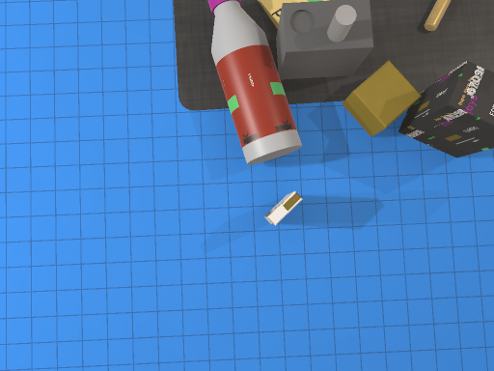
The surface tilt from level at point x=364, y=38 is 0°.
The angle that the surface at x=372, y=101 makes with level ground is 1°.
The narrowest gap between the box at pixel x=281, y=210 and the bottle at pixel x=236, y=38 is 4cm.
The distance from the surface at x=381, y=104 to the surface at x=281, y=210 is 14cm.
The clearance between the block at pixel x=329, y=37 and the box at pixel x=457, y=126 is 7cm.
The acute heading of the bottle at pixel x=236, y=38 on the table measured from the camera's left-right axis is 72°.
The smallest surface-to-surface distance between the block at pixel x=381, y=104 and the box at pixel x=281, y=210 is 10cm.
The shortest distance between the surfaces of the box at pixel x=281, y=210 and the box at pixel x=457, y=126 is 13cm.
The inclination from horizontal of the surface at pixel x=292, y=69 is 90°.
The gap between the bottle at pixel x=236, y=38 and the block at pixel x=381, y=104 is 6cm.
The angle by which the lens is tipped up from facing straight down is 4°.
